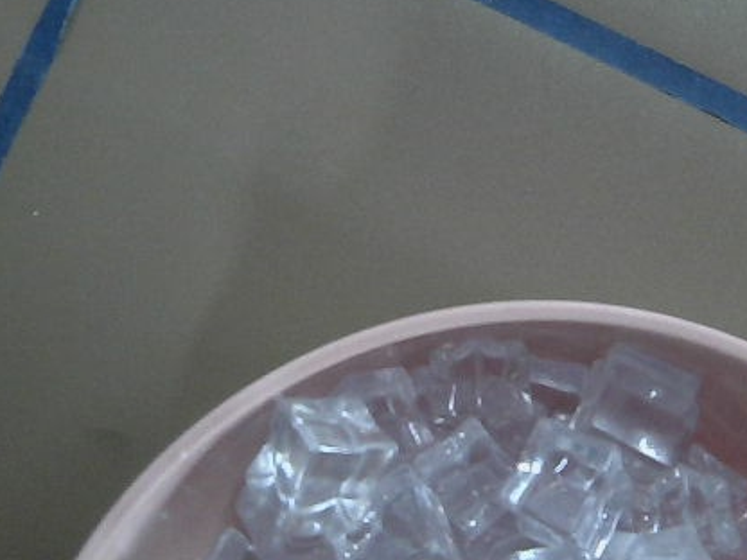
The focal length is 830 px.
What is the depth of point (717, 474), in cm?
20.3
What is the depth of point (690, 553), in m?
0.18
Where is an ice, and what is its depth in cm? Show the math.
Location: (641, 402)
Opposite edges: (624, 444), (658, 361)
Size in pixels = √((658 − 624)² + (444 − 361)²) = 90 px
True size ≈ 2.1 cm
Depth = focal length × true size / size in pixels = 830 × 2.1 / 90 = 19.4 cm
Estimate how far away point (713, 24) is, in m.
0.25
